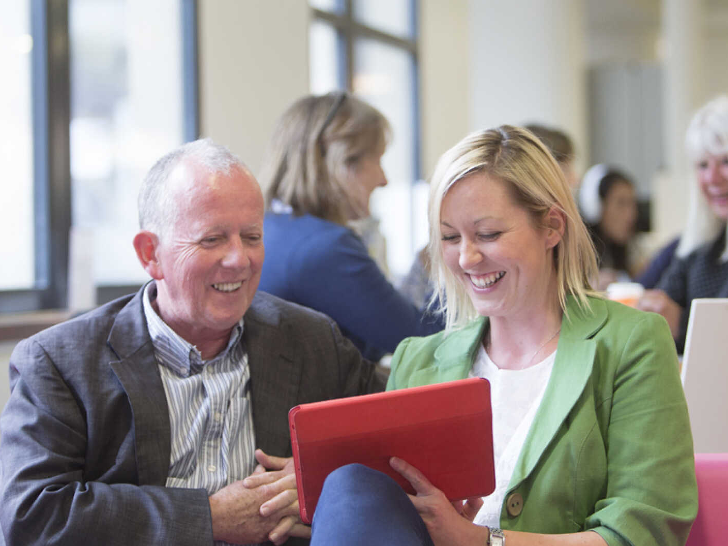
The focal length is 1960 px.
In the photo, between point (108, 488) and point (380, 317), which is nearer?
point (108, 488)

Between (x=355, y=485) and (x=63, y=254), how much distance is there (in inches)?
194

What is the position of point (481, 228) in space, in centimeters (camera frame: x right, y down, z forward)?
(20, -8, 333)

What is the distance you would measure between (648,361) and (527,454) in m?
0.25

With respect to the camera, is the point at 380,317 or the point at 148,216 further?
the point at 380,317

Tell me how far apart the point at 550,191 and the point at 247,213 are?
56 cm

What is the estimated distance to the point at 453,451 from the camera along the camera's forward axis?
292 cm

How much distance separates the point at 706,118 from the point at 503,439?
8.99 ft

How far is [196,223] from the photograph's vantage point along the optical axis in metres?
3.46

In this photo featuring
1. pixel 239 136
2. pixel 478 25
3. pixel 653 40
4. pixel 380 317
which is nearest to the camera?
pixel 380 317

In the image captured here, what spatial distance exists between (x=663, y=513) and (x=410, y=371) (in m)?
0.82

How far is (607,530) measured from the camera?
293cm

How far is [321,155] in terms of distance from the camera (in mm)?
5303

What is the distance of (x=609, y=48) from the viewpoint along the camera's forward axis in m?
25.7

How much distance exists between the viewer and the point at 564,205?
339 cm

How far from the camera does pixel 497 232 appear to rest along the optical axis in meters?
3.32

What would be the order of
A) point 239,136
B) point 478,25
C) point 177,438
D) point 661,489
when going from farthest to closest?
1. point 478,25
2. point 239,136
3. point 177,438
4. point 661,489

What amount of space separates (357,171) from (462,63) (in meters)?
9.34

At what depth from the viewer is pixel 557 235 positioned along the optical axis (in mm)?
3429

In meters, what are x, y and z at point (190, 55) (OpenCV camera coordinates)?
(-0.79, -1.00, 8.97)

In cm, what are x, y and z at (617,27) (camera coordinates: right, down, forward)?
(326, -316, 2517)

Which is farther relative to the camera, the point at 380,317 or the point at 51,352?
the point at 380,317

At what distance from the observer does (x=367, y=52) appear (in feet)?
43.4
